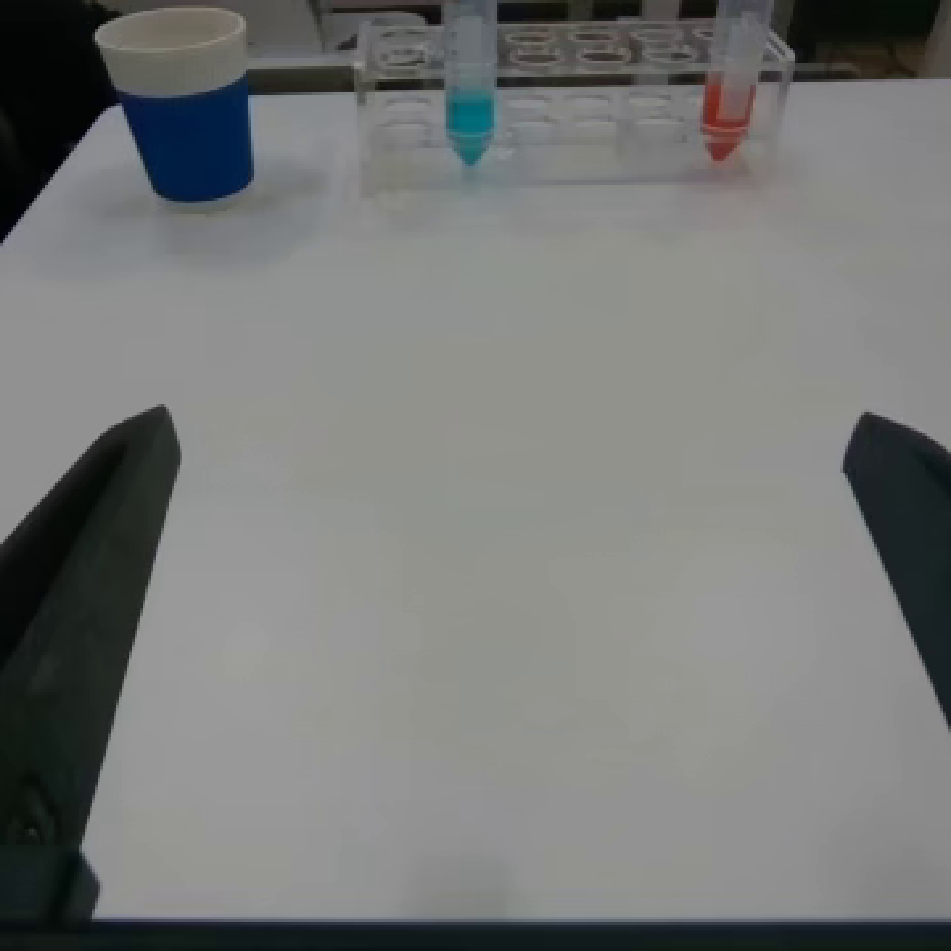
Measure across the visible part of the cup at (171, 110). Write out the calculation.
True size ~ 6.3 cm
Edge pixels: (124, 113), (245, 106)
Apparent size = sqrt((245 - 124)**2 + (113 - 106)**2) = 121 px
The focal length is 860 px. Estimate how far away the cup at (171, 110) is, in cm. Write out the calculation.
Distance = focal length * true size / apparent size = 860 * 6.3 / 121 = 44.8 cm
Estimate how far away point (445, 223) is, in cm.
47.1
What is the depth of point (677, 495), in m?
0.314
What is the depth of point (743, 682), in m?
0.257
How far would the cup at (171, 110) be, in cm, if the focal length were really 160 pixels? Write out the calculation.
Distance = focal length * true size / apparent size = 160 * 6.3 / 121 = 8.3 cm
